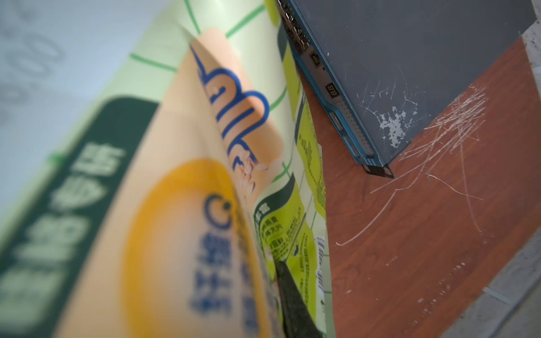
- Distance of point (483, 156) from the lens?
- 320 millimeters
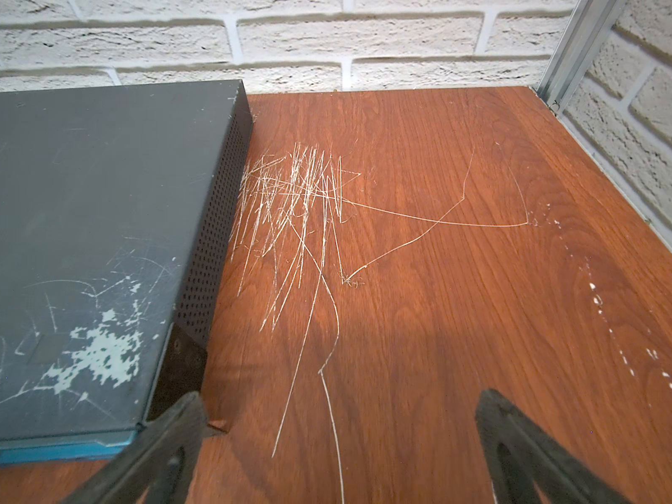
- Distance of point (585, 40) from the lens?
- 320 millimeters
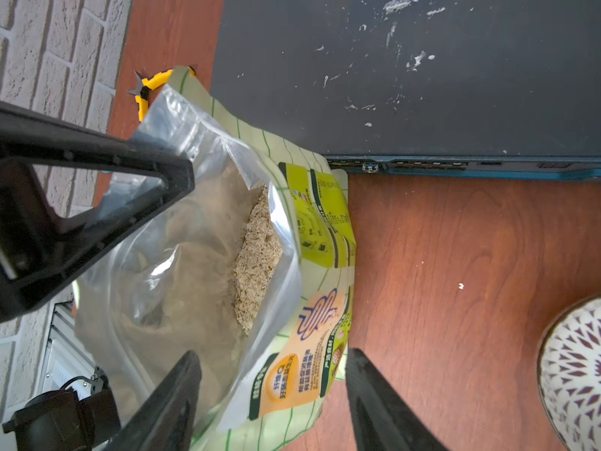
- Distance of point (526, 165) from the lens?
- 207 millimeters
